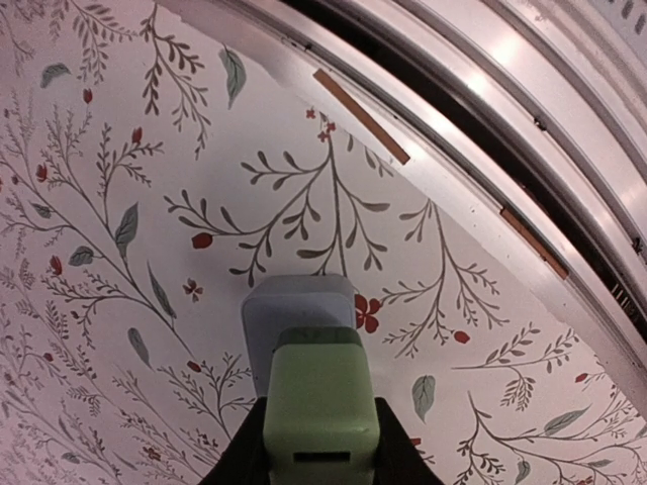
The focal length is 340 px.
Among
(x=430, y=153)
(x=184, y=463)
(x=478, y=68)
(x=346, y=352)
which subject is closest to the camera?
(x=346, y=352)

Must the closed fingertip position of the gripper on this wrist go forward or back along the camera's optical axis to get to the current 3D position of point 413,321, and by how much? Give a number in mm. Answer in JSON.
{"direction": "forward", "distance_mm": 56}

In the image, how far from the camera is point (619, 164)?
122 mm

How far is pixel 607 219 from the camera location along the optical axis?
129 millimetres

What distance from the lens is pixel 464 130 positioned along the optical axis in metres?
0.15

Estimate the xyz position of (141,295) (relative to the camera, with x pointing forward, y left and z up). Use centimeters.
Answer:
(16.3, 9.4, -3.1)

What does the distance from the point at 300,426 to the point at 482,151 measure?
14.1 centimetres

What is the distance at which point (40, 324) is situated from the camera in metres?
0.18

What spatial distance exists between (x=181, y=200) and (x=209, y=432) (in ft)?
0.45

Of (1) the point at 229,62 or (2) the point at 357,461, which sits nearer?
(2) the point at 357,461

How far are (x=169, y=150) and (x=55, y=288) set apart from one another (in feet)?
0.41

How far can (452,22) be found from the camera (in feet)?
0.40

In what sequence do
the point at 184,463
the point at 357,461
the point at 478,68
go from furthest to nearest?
1. the point at 184,463
2. the point at 478,68
3. the point at 357,461

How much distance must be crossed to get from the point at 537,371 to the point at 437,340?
6.4 cm

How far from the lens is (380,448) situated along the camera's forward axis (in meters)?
0.07

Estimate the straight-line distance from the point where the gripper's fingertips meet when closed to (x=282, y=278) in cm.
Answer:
6.6

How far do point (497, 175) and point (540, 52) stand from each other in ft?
0.21

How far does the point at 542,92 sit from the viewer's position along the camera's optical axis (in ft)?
0.40

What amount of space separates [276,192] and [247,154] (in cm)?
2.1

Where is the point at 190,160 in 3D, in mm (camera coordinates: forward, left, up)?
(145, 59, 35)

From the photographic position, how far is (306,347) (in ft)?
0.31

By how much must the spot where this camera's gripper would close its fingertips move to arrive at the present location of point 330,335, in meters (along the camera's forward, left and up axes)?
(0.005, -0.002, 0.024)

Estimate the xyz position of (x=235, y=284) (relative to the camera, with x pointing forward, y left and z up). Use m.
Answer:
(0.155, 0.039, -0.022)

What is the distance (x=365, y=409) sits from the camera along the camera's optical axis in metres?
0.07

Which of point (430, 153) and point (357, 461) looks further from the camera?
point (430, 153)

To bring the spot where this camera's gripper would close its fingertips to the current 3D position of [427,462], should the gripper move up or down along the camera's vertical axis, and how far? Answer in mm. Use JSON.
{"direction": "down", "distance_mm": 79}

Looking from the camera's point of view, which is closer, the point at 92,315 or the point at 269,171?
the point at 269,171
